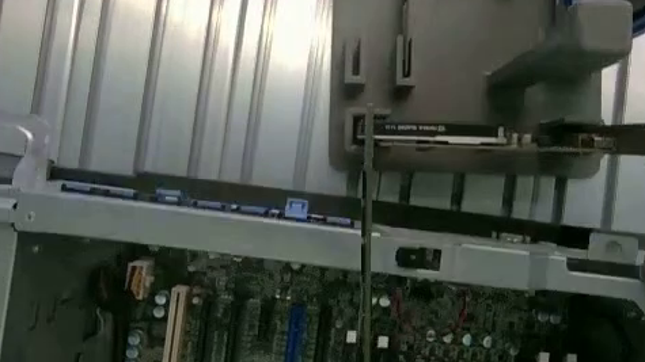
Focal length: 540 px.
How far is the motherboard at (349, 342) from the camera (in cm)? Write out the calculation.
Physical span ~ 31.8 cm
Opposite edges: (120, 361), (566, 325)
Span in pixels = sqrt((566 - 120)**2 + (361 - 325)**2) = 447 px
Distance = focal length * physical span / span in pixels = 540 * 31.8 / 447 = 38.4 cm
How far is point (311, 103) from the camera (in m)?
0.40
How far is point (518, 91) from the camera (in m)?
0.40
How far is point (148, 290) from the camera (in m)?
0.37
